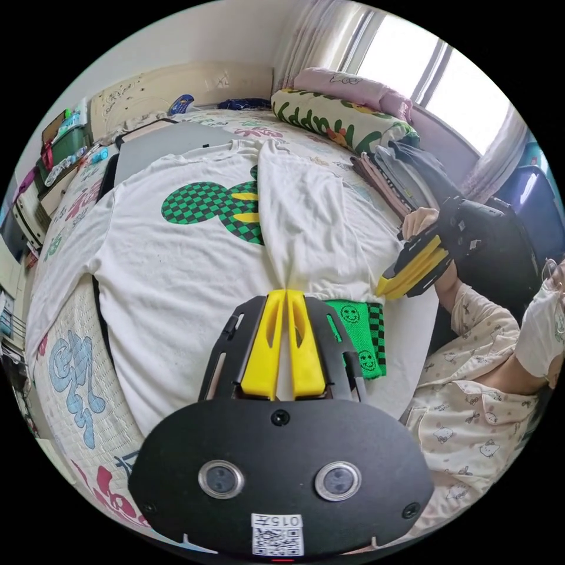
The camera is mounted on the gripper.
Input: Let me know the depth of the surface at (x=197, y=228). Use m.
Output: 0.295 meters
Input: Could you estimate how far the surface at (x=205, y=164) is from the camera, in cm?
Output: 41.4 centimeters
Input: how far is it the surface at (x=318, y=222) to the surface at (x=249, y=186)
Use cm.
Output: 21.6 centimeters
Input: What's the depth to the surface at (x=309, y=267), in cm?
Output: 28.9 centimeters
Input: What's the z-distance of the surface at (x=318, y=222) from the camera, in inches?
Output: 13.8 inches
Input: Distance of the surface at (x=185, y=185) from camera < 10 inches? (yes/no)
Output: No
